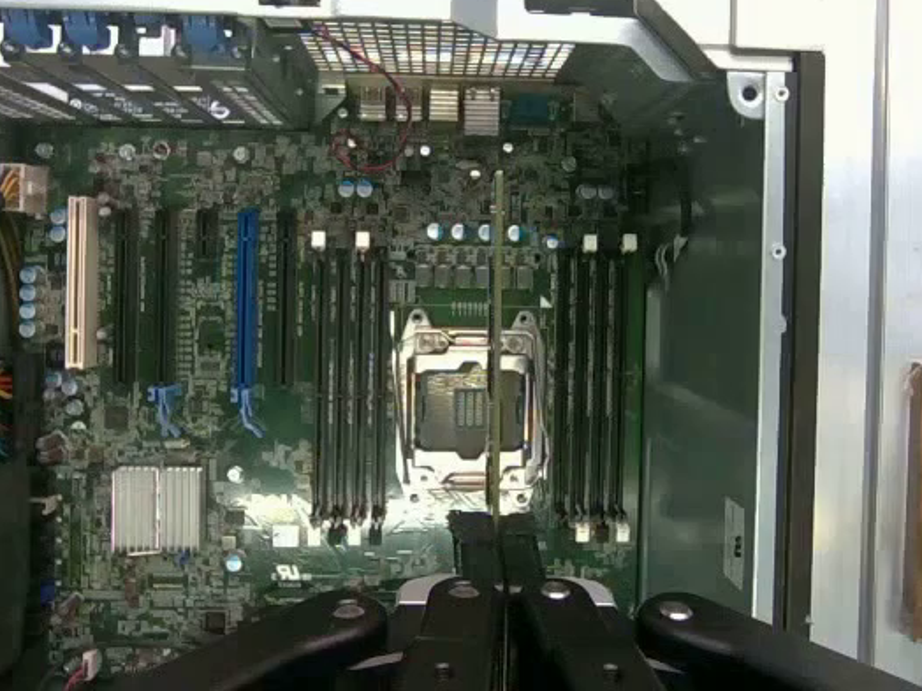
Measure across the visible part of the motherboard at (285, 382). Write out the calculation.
Actual size ≈ 32.0 cm
Opposite edges: (44, 404), (643, 351)
Size in pixels = sqrt((643 - 44)^2 + (404 - 351)^2) = 601 px
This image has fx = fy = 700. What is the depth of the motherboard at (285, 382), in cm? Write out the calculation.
Depth = focal length * actual size / size in pixels = 700 * 32.0 / 601 = 37.3 cm
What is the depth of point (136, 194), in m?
0.366
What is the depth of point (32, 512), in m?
0.358
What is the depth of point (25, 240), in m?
0.357
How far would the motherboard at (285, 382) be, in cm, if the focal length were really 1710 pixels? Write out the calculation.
Depth = focal length * actual size / size in pixels = 1710 * 32.0 / 601 = 91.0 cm
